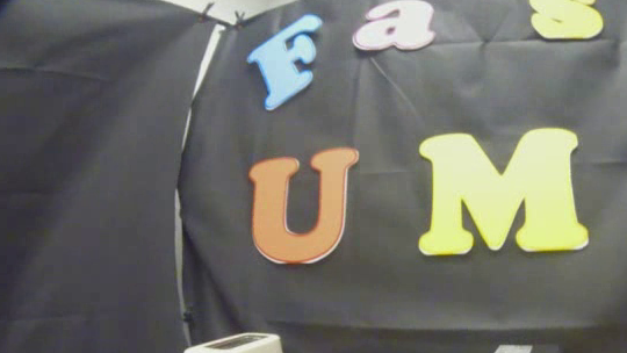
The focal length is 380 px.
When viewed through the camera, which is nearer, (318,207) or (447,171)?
(447,171)

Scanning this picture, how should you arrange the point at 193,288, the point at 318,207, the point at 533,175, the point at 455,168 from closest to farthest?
the point at 533,175
the point at 455,168
the point at 318,207
the point at 193,288

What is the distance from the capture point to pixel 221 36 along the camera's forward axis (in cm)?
159.8

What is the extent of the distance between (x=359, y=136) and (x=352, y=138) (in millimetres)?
20

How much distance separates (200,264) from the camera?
3.727 ft

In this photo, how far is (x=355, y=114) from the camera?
100.1cm

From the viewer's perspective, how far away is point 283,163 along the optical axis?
41.79 inches

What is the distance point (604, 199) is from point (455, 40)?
63.9 centimetres

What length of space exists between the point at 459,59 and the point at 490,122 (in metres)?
0.239

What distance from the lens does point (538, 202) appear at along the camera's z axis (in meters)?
0.678

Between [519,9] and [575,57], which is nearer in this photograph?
[575,57]

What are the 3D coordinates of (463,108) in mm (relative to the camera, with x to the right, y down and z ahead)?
(350, -201, 854)

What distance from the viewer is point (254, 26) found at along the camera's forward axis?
148.8cm

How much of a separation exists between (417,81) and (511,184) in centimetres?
40.9

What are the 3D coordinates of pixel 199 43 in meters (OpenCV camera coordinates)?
(-0.479, -0.582, 1.303)

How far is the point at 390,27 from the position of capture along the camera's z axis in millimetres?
1079

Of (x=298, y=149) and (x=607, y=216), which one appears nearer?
(x=607, y=216)

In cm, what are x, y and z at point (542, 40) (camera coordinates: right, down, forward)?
(55.7, -46.6, 82.5)

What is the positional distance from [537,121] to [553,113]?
0.049m

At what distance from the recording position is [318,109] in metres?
1.075

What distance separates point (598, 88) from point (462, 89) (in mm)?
344

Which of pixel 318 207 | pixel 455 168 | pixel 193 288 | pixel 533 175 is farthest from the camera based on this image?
pixel 193 288

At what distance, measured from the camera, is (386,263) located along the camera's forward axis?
31.67 inches
